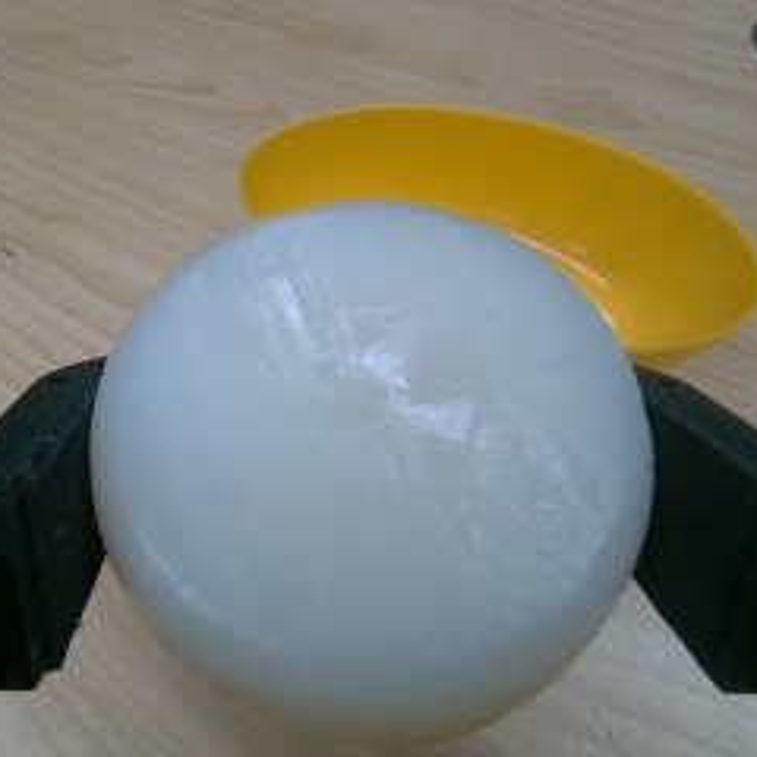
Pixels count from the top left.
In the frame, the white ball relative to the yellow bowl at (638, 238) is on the left.
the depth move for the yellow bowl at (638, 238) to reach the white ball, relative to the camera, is closer
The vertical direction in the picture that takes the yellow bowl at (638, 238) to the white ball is down.
